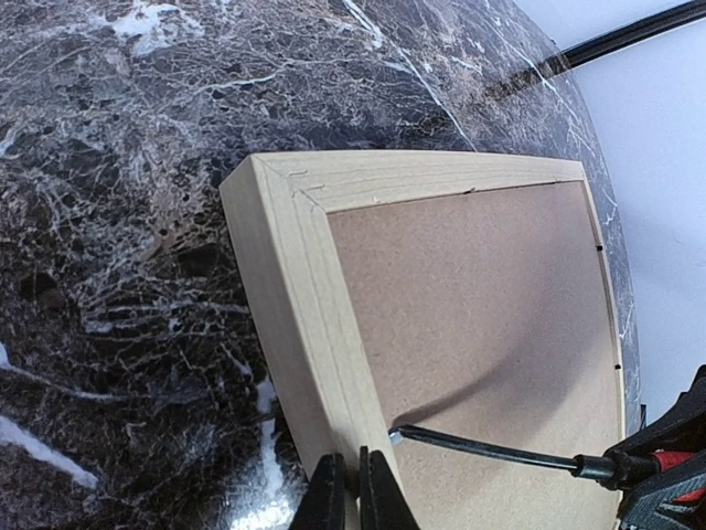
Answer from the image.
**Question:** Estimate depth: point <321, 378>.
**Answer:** about 9.2 centimetres

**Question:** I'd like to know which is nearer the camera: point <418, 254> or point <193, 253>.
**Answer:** point <193, 253>

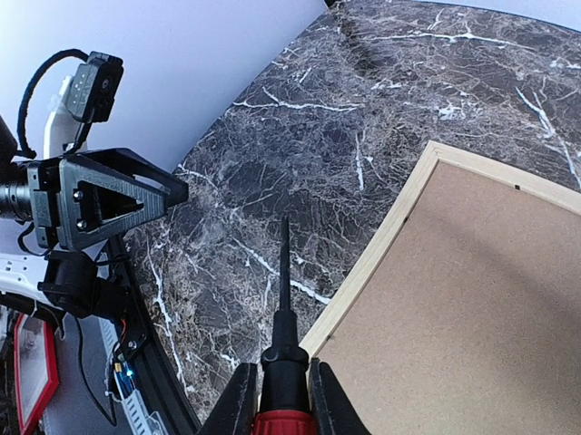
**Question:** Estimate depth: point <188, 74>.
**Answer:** about 54.4 centimetres

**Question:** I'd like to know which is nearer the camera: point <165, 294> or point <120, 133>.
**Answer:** point <165, 294>

